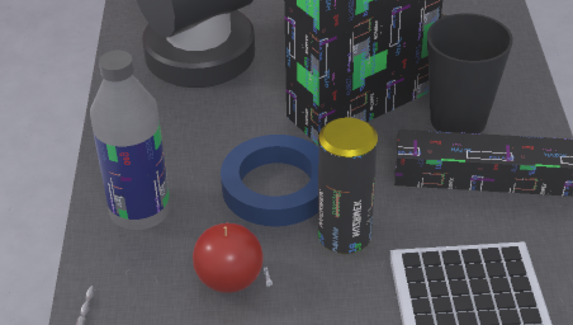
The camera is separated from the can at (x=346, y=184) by 0.92 m.
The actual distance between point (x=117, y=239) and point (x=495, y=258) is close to 0.37 m.
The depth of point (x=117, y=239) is 1.00 m.
